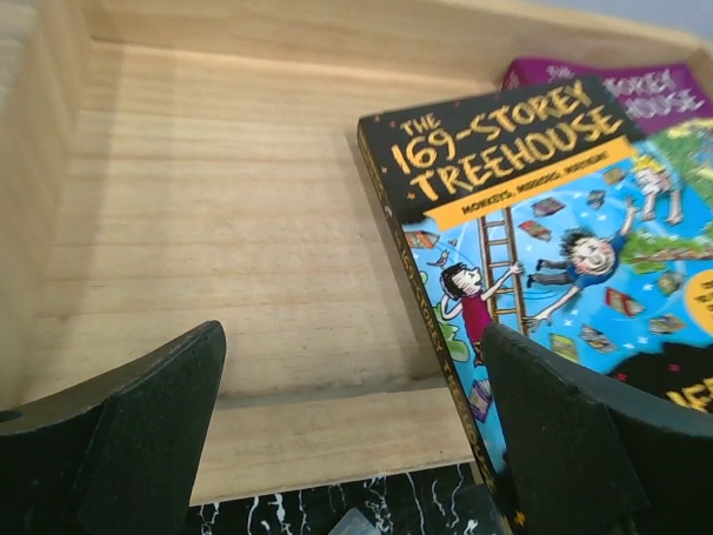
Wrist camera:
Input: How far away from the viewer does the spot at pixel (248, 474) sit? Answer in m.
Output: About 0.332 meters
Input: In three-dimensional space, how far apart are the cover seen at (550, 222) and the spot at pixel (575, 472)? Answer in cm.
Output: About 12.7 centimeters
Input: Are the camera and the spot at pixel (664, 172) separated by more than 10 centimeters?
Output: Yes
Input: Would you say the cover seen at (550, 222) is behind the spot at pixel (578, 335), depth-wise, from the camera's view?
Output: Yes
